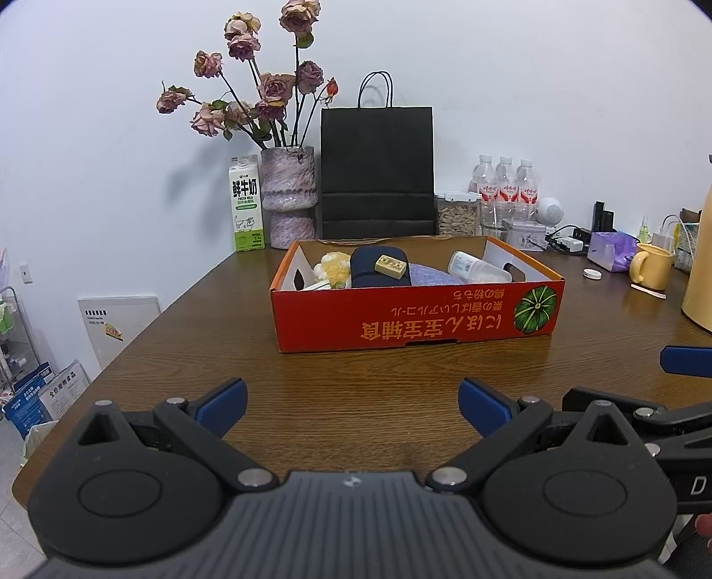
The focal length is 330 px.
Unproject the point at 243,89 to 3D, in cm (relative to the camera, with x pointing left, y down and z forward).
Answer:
(29.0, -55.1, 72.0)

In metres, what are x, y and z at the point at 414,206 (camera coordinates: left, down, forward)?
(-0.139, -0.206, 0.722)

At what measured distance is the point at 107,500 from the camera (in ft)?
0.13

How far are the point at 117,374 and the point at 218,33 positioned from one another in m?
0.90

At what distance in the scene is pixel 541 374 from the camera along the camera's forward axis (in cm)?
28.7

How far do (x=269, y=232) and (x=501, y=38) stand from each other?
0.84 metres

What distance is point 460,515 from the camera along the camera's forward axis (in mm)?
47

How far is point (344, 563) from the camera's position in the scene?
3.8 centimetres

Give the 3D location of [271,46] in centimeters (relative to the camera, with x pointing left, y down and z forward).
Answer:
(21.5, -66.2, 67.0)

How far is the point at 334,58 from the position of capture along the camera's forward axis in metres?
0.69

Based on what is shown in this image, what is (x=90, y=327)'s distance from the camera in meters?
1.00

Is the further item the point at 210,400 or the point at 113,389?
the point at 113,389

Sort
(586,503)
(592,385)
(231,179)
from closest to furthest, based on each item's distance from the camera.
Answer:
(586,503) < (592,385) < (231,179)

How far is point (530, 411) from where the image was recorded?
3.34 inches

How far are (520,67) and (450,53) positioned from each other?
8.12 inches

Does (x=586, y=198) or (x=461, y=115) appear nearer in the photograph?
(x=461, y=115)

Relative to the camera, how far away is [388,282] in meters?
0.37

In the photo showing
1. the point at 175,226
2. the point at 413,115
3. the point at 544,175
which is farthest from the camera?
the point at 175,226

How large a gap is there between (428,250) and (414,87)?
19.24 inches

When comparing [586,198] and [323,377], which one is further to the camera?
[586,198]

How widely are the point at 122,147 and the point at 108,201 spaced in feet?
0.61

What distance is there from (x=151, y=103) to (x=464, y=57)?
891mm

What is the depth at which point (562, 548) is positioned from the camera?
0.03 meters
